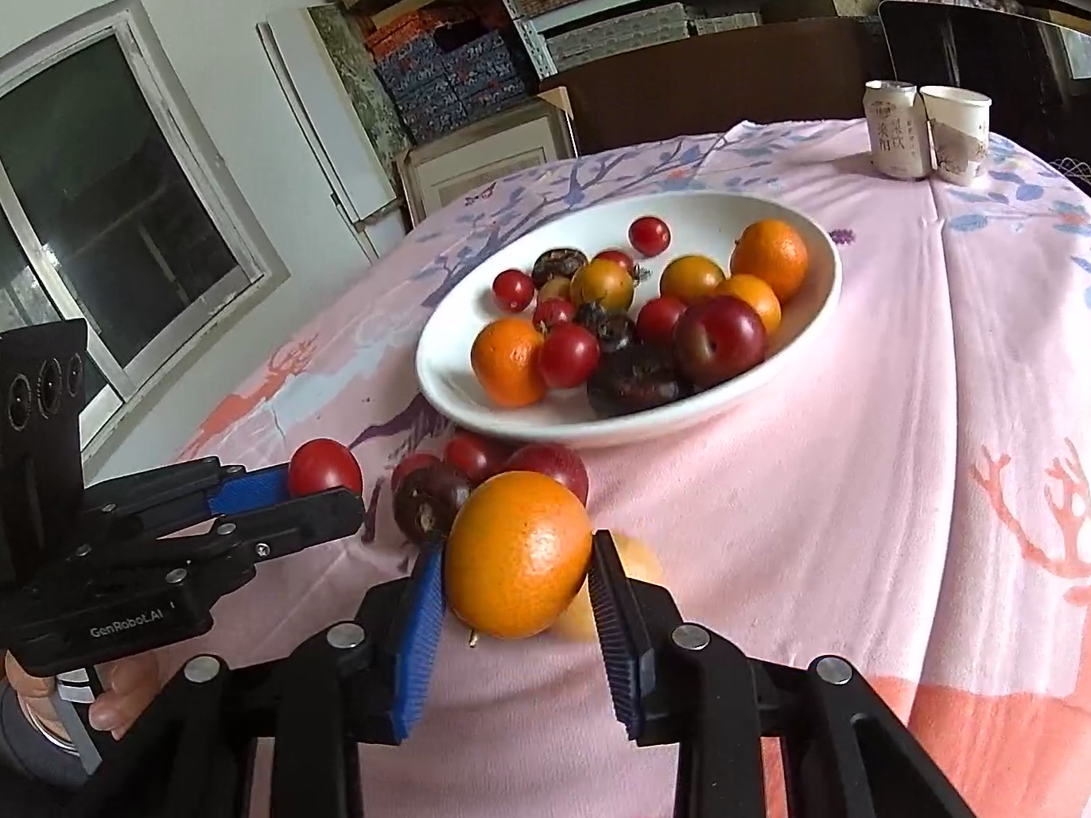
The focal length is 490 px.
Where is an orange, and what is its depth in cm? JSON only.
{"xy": [517, 556], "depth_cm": 10.2}
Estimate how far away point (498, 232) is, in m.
0.538
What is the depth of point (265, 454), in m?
0.358
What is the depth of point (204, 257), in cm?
118.6
